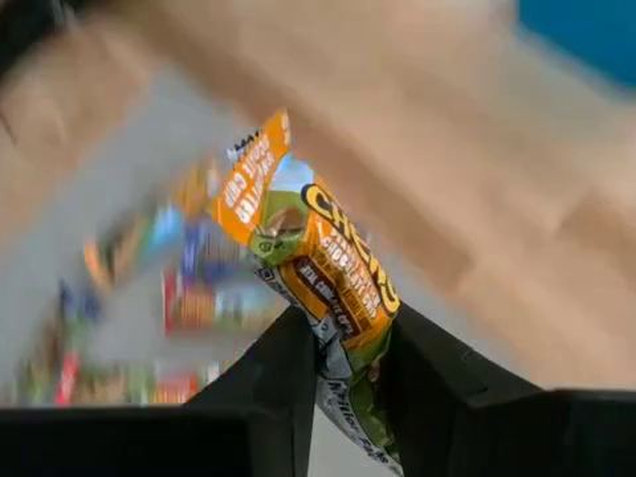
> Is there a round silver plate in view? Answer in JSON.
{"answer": false}
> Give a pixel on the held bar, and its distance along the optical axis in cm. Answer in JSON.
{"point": [317, 265], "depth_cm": 8.4}
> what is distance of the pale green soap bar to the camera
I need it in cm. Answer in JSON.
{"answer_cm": null}
